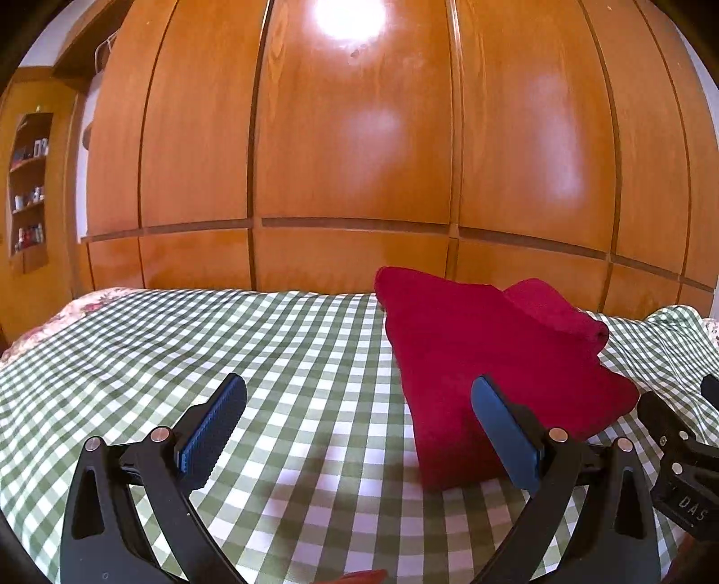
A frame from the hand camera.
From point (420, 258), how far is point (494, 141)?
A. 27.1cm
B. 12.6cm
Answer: A
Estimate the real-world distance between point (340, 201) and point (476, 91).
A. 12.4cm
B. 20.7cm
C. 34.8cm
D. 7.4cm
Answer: C
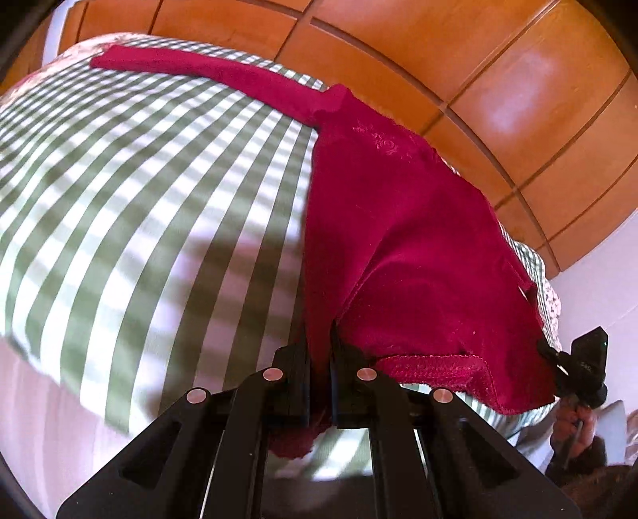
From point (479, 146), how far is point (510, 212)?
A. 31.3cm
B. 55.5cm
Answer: A
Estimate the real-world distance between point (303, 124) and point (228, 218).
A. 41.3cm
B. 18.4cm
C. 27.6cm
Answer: B
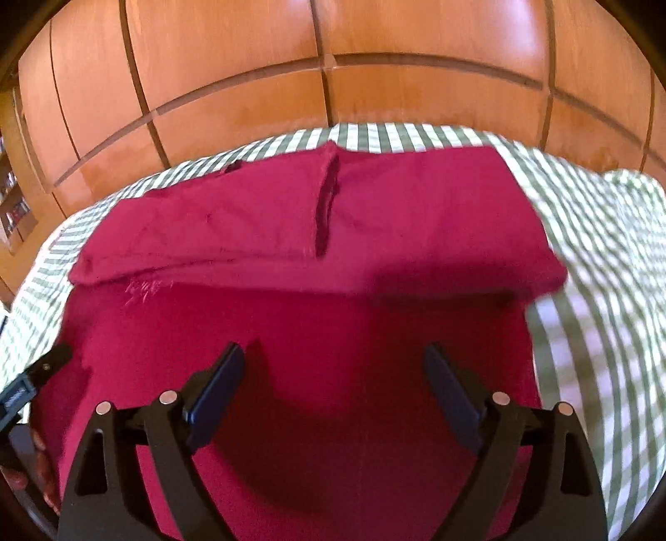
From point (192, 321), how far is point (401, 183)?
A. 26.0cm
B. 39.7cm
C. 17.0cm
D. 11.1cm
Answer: C
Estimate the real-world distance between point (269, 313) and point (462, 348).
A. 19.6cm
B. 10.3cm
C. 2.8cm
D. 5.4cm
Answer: B
